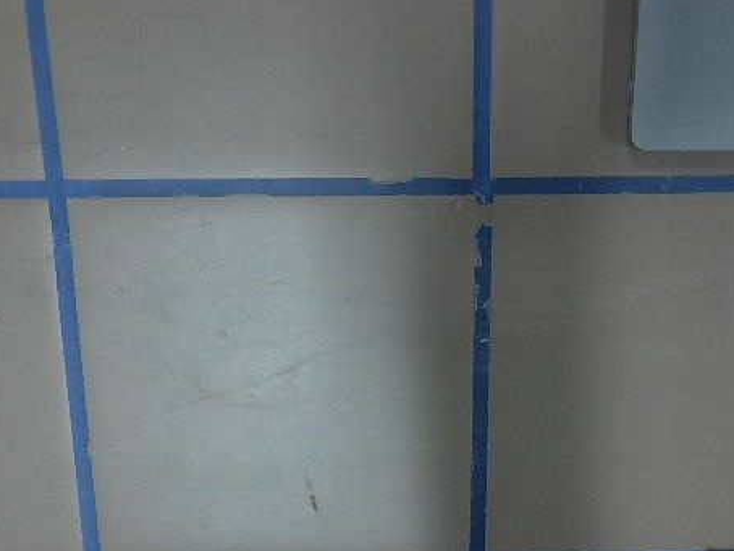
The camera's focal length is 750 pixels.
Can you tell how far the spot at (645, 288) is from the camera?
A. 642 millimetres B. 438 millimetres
B. 438 millimetres

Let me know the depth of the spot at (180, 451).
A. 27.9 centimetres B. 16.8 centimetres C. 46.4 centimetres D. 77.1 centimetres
C. 46.4 centimetres

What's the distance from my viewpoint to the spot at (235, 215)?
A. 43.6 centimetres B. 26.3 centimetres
A. 43.6 centimetres

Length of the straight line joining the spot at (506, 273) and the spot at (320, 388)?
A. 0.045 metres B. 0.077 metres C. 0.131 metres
C. 0.131 metres

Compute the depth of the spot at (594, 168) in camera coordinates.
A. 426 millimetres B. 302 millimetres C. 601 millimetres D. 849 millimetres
A. 426 millimetres

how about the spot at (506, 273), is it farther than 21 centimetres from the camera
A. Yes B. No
A. Yes

